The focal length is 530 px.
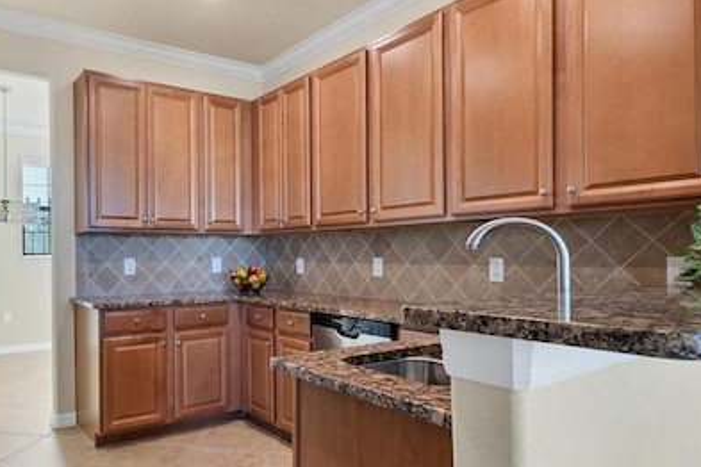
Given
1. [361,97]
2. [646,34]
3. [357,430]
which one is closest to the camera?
[357,430]

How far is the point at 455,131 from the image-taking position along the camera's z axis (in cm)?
273

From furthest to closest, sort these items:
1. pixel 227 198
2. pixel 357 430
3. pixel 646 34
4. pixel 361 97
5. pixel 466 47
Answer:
pixel 227 198 > pixel 361 97 > pixel 466 47 > pixel 646 34 > pixel 357 430

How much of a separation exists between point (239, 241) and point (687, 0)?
10.8 ft

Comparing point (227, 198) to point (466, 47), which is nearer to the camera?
point (466, 47)

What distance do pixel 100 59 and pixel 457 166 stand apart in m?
2.72

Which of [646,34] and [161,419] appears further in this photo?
[161,419]

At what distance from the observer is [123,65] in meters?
3.81

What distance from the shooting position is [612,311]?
0.91m

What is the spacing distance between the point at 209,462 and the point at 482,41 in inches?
106

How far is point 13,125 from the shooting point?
5880 mm

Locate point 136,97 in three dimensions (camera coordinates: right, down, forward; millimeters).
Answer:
(-1496, -949, 3521)

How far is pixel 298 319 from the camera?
328 cm

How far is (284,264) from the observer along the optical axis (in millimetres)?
4403

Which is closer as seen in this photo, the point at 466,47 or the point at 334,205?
the point at 466,47

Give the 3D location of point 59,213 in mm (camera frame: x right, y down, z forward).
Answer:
(-2035, -147, 3416)

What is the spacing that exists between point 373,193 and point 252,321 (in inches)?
51.2

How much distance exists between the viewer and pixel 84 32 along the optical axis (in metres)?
3.58

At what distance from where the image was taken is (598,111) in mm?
2233

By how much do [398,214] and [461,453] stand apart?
7.18ft

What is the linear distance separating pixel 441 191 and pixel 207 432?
2.25m

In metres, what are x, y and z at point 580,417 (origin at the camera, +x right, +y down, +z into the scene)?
(0.36, 0.30, 0.90)

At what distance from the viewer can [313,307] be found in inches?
125
